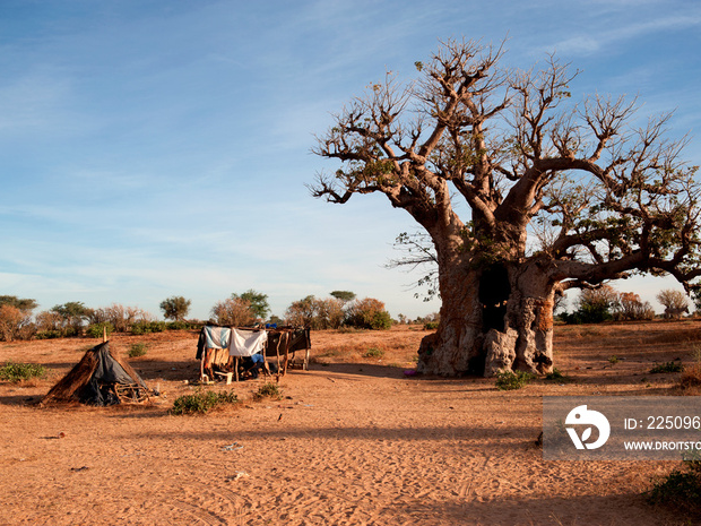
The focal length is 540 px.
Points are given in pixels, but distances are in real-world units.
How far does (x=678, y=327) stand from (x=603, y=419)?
19.0m

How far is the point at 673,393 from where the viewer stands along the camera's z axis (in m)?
9.45

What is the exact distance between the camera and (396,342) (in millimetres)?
24953

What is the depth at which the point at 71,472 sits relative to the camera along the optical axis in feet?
20.9

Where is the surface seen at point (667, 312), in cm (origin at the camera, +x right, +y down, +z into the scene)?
(1826, 286, 3048)

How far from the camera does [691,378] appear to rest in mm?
9779

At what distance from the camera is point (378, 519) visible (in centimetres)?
467

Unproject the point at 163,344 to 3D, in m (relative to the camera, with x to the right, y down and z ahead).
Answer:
(-8.26, 3.60, 23.99)

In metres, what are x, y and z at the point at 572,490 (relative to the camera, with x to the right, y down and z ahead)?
(2.15, 2.20, 5.15)

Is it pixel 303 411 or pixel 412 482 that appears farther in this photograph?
pixel 303 411

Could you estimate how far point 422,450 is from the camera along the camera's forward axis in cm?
692

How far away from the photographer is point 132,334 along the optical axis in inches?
1130

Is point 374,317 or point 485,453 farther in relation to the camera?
point 374,317

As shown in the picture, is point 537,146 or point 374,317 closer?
point 537,146

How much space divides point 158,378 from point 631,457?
12.8 m

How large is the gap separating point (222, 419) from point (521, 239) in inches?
373

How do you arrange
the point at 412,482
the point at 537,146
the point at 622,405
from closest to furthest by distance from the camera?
the point at 412,482, the point at 622,405, the point at 537,146

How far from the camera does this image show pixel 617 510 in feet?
15.0

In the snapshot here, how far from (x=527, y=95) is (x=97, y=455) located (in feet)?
40.6

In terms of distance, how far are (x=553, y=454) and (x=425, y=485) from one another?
1.81 metres

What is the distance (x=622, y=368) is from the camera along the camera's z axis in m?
14.7

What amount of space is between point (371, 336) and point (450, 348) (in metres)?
12.4

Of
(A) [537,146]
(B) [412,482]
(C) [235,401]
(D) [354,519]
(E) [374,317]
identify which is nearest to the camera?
(D) [354,519]
